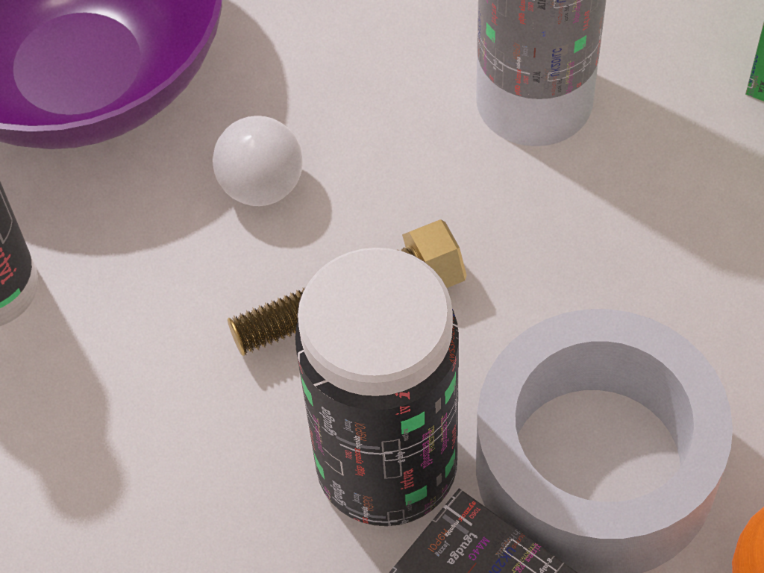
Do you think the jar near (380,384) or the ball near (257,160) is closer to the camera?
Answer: The jar
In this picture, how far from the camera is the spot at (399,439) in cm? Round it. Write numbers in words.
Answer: Sixty-seven centimetres
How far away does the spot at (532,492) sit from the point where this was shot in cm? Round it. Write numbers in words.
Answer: Seventy-one centimetres
